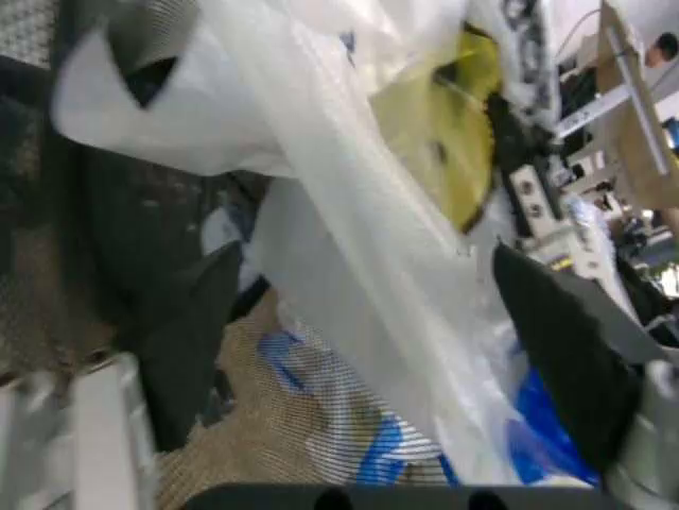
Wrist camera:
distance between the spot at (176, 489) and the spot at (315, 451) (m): 0.22
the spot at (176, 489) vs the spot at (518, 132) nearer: spot at (518, 132)
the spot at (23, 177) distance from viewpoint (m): 0.38
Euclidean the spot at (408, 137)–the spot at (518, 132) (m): 0.06
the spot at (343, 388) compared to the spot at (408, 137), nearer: spot at (408, 137)
